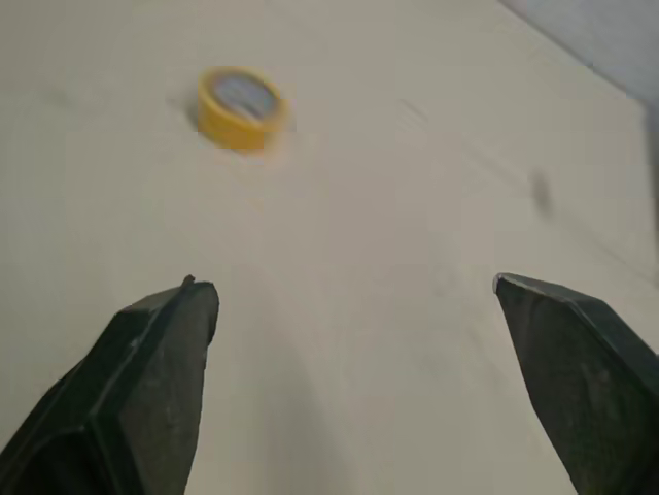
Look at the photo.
Comparing how far the spot at (x=310, y=415) and the spot at (x=172, y=98) are from the camera, the nearer is the spot at (x=310, y=415).
The spot at (x=553, y=321) appears at a camera distance of 78 millimeters.
The 3D distance between the spot at (x=118, y=334) and the spot at (x=310, y=415) comes to 109 millimeters.
